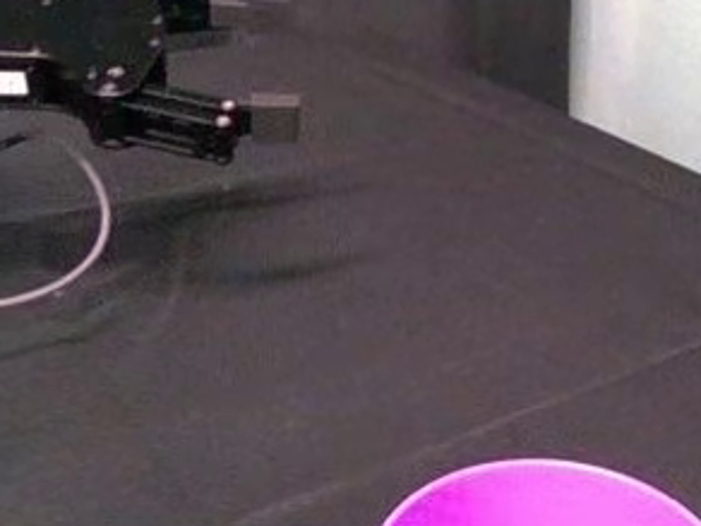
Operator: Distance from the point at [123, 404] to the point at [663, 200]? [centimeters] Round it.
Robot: 31 cm.
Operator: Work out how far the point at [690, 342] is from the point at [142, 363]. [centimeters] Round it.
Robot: 22 cm.
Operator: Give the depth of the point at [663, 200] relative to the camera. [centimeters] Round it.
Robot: 51 cm.
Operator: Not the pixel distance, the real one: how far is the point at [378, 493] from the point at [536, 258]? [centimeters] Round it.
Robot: 19 cm.
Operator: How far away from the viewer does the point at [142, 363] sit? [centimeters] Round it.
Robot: 39 cm.
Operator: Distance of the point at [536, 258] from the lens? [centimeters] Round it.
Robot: 46 cm.
